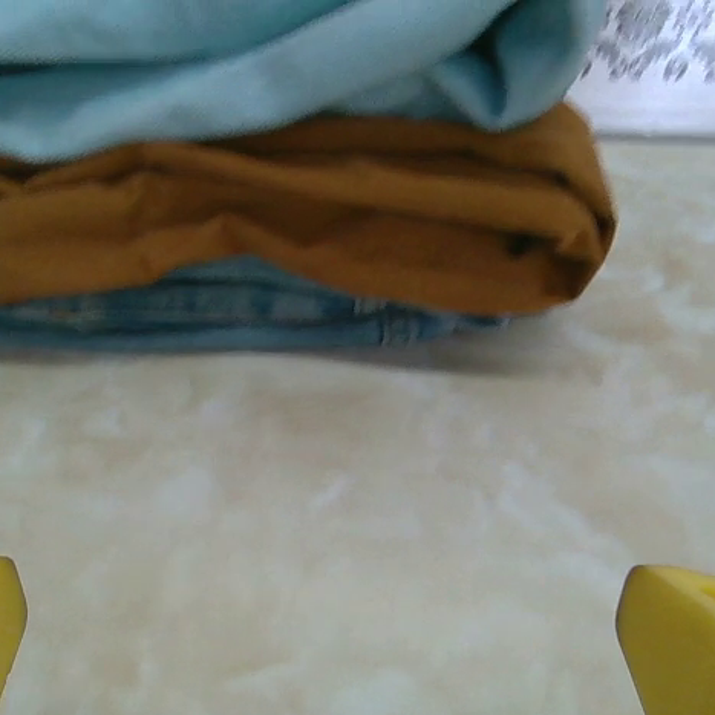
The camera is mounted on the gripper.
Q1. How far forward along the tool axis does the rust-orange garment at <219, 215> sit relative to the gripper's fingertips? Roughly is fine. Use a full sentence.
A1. Moving straight along its axis, the tool tip reaches the level of the rust-orange garment at <219, 215> after 14 centimetres.

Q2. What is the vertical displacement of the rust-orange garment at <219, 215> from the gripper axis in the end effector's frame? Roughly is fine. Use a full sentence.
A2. The up/down offset of the rust-orange garment at <219, 215> from the tool axis, in the gripper's own frame, is 3 centimetres up.

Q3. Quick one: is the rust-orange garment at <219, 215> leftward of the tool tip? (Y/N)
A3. Y

